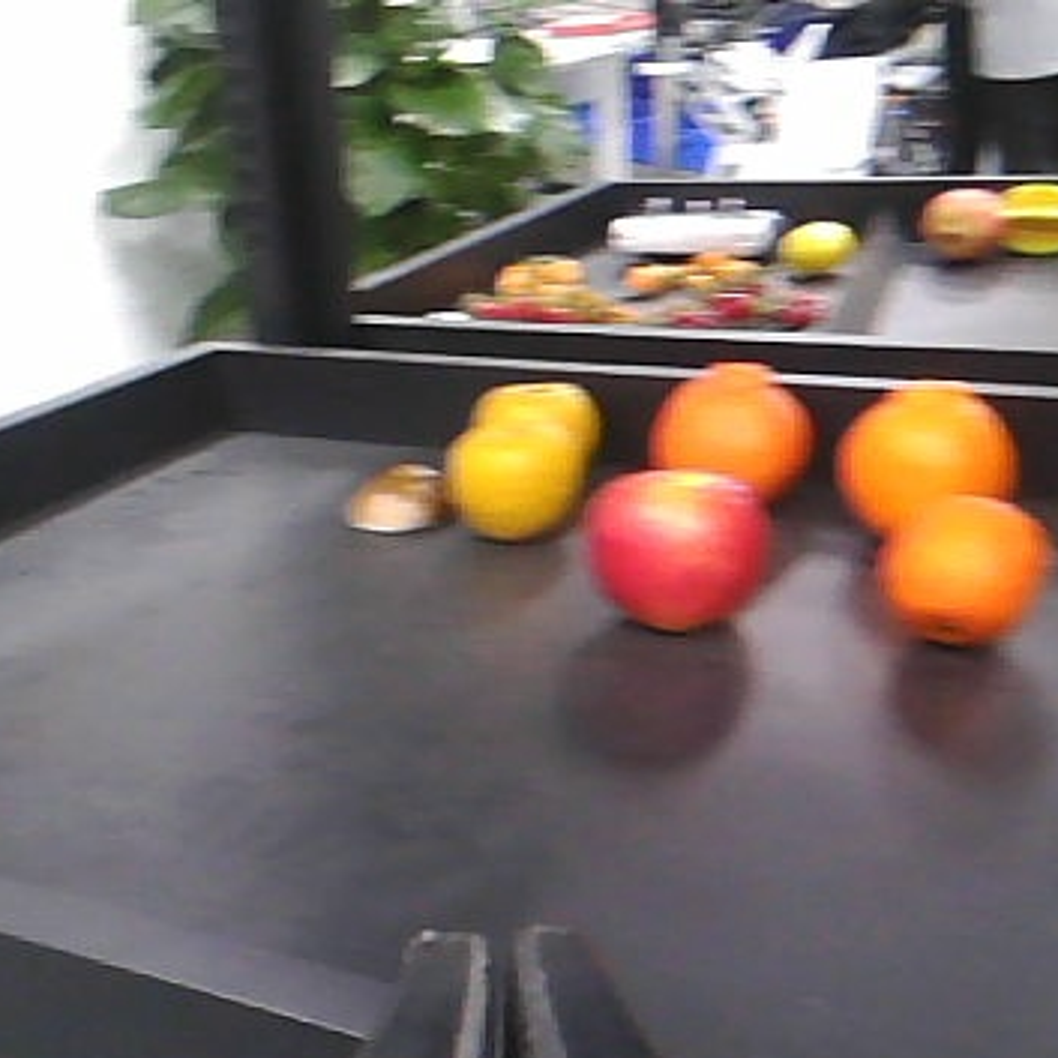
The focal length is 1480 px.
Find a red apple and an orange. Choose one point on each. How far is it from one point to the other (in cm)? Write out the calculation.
Red apple: at (678, 537), depth ≈ 77.4 cm
Orange: at (963, 570), depth ≈ 73.8 cm
Difference in the image plane ≈ 13.8 cm
Depth difference = 77.4 − 73.8 = 3.6 cm
Total distance = √(difference in the image plane² + depth difference²) = √(13.8² + 3.6²) = 14.3 cm
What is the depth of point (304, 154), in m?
1.186
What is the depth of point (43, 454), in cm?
107.6
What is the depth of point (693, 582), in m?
0.778
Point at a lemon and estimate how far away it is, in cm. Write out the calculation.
Position in the image: (517, 472)
Edges: (448, 485), (583, 475)
Apparent size = √((583 − 448)² + (485 − 475)²) = 135 px
Actual size ≈ 8.7 cm
Depth = focal length × actual size / apparent size = 1480 × 8.7 / 135 = 95.4 cm
